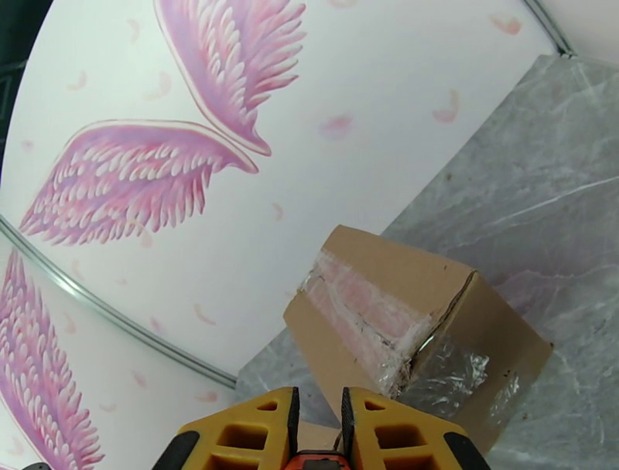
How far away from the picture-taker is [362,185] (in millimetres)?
600

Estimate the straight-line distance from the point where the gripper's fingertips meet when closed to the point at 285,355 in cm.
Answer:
64.1

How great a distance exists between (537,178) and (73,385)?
1011 millimetres

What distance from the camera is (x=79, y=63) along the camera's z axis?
0.45m

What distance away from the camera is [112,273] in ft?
2.34

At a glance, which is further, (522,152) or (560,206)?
(522,152)

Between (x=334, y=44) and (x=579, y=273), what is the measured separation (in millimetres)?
487

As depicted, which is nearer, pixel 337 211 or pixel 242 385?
pixel 337 211

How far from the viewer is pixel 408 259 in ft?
0.77

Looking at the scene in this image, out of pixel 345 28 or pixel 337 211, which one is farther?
pixel 337 211

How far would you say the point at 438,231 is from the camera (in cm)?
49.3

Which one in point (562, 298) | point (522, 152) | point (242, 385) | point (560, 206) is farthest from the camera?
point (242, 385)

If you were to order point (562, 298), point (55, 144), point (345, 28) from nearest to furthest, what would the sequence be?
point (562, 298), point (345, 28), point (55, 144)

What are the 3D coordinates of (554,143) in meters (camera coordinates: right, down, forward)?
(0.329, -0.129, 0.347)

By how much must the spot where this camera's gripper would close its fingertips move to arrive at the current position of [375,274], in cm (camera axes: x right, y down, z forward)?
(4.4, -1.8, 17.1)

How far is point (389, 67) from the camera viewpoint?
1.616 ft

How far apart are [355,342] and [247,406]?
0.17 metres

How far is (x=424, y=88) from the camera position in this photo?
1.663 feet

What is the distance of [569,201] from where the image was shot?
28.9cm

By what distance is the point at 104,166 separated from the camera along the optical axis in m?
0.58

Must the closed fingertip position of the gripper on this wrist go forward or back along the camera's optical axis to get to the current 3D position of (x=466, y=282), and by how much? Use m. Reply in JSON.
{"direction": "forward", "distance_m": 0.083}

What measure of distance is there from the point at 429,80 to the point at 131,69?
0.55 m

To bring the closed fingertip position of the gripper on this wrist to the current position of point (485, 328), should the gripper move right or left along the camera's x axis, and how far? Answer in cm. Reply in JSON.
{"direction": "right", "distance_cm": 10.4}

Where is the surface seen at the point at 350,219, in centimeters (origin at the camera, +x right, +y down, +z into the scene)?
(6.1, -3.2, 63.3)

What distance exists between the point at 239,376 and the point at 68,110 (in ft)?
2.69

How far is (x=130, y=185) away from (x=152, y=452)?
0.63 meters

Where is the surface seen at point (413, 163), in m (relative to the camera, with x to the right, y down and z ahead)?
(0.174, -0.133, 0.575)
